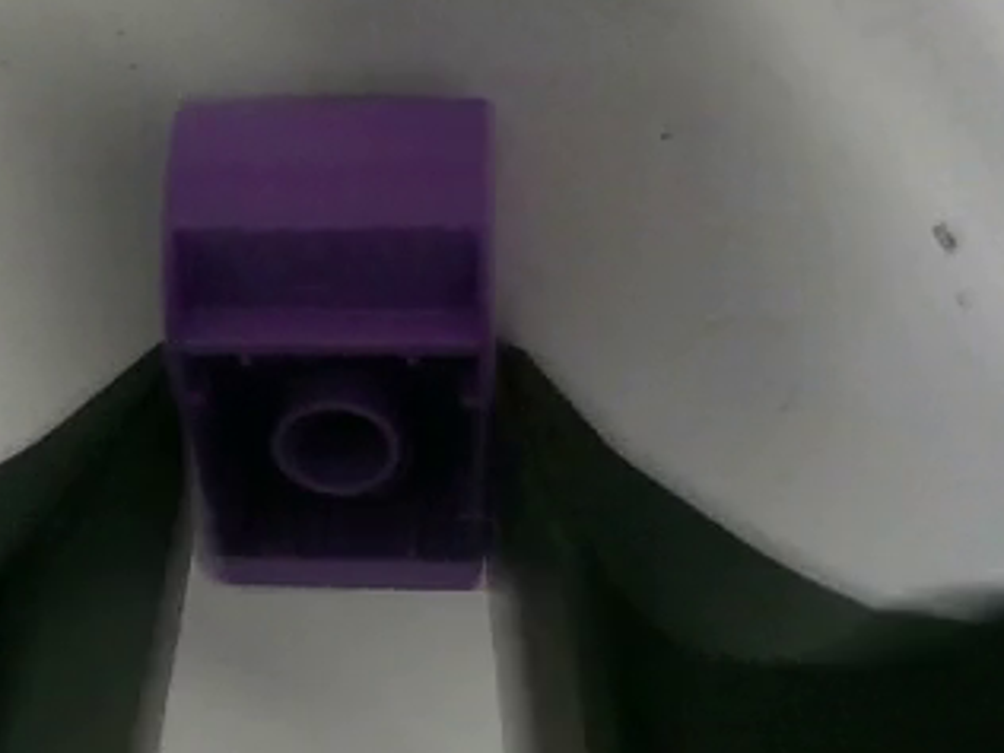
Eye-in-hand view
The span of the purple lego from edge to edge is 31mm.
